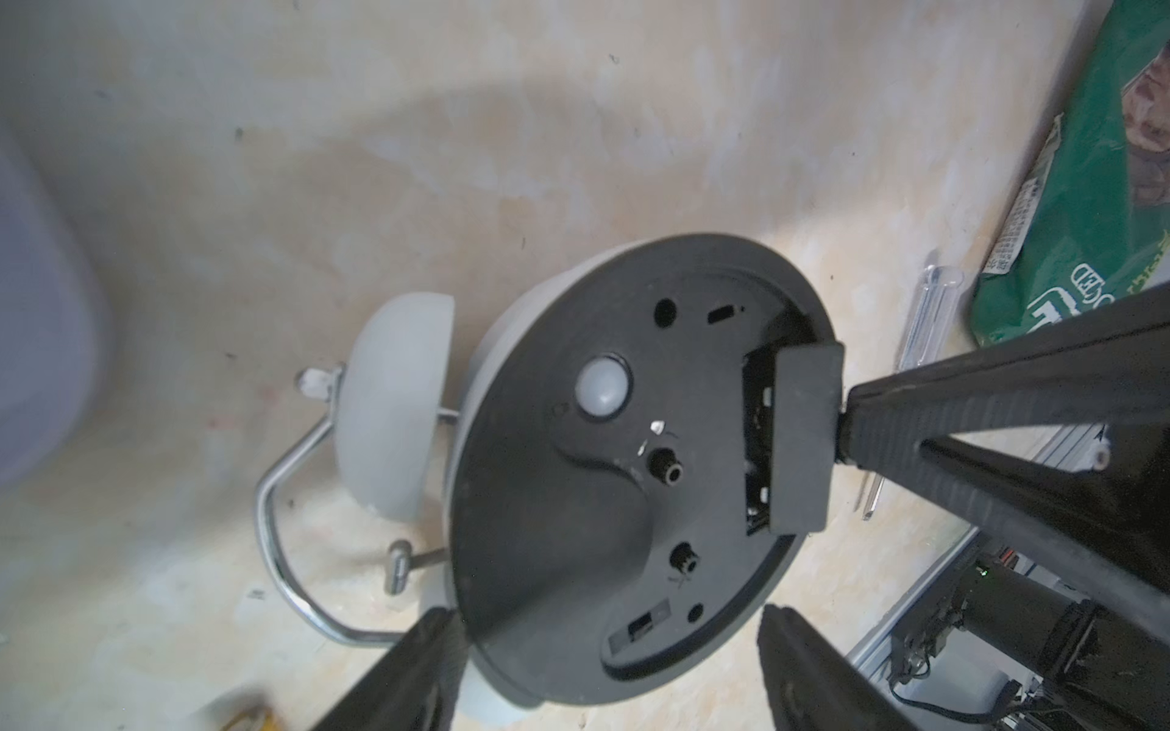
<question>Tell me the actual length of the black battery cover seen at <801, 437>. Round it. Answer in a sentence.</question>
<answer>At its longest, the black battery cover seen at <801, 437> measures roughly 2 in.</answer>
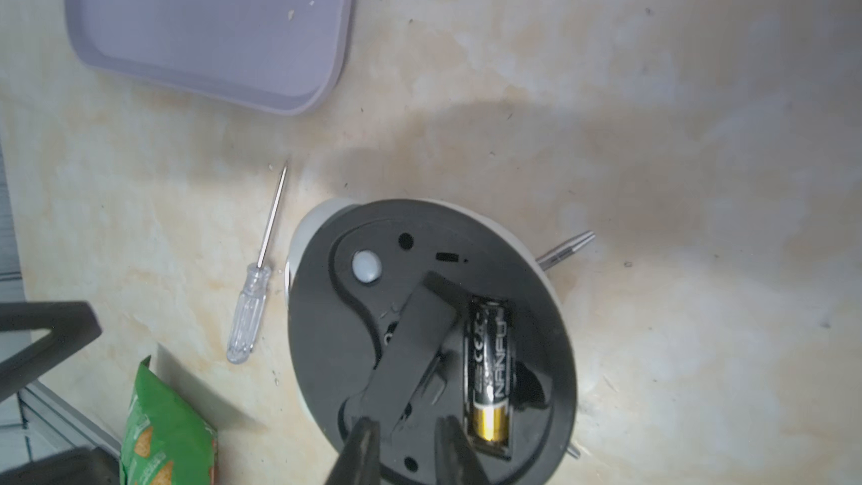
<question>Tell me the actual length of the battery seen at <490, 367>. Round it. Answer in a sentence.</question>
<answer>At its longest, the battery seen at <490, 367> measures roughly 2 in.</answer>
